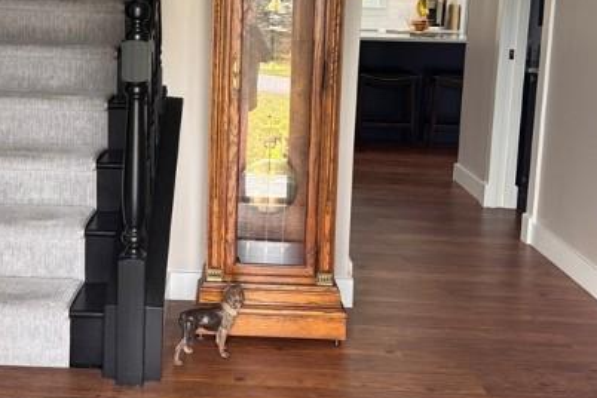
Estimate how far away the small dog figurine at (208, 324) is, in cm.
284.0
